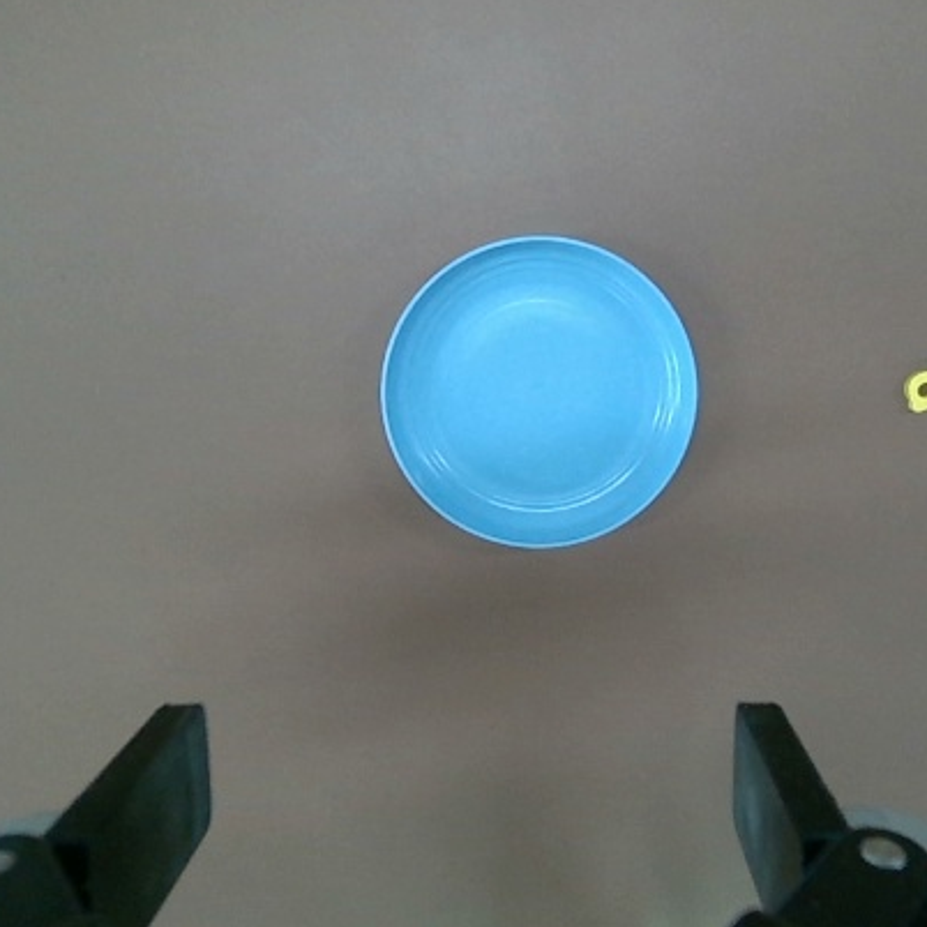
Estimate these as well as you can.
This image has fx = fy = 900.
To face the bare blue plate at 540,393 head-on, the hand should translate 1.6 centimetres right and 2.2 centimetres up.
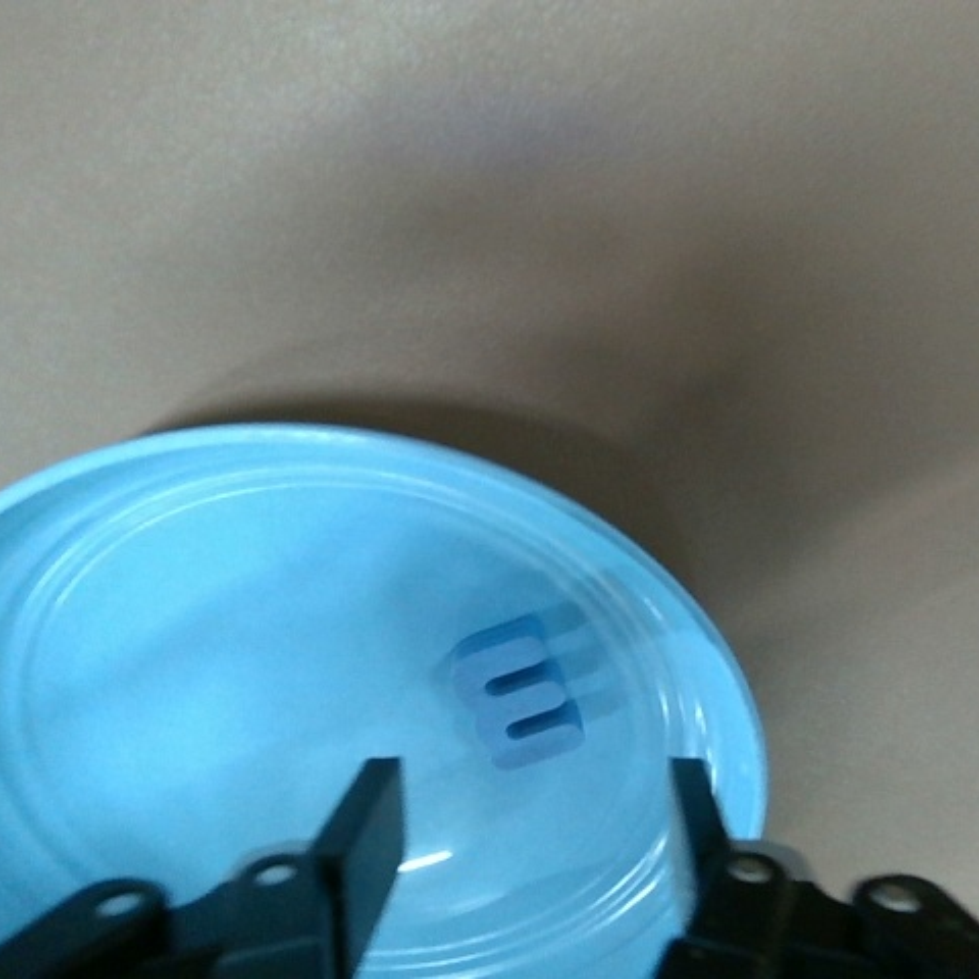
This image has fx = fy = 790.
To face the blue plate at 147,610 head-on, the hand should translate 8.4 centimetres left and 3.7 centimetres up.
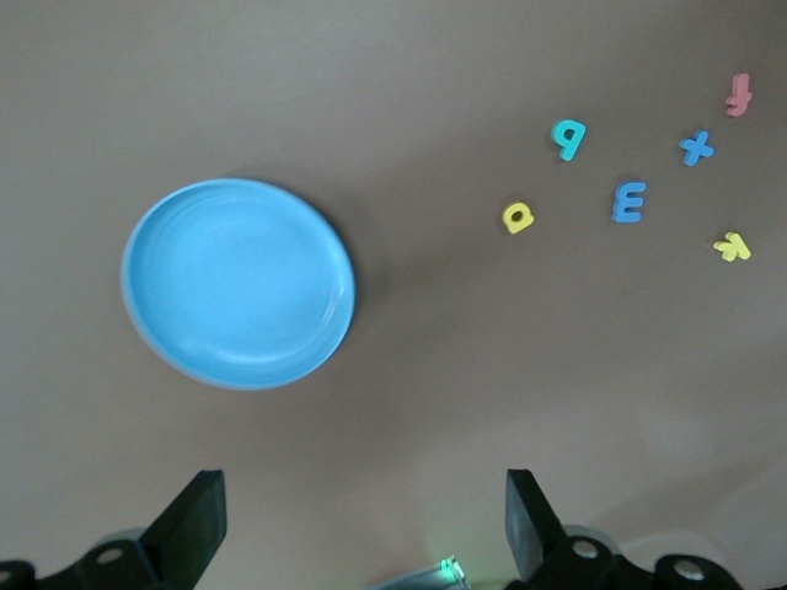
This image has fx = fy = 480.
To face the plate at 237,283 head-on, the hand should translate 13.4 centimetres left and 5.4 centimetres up.
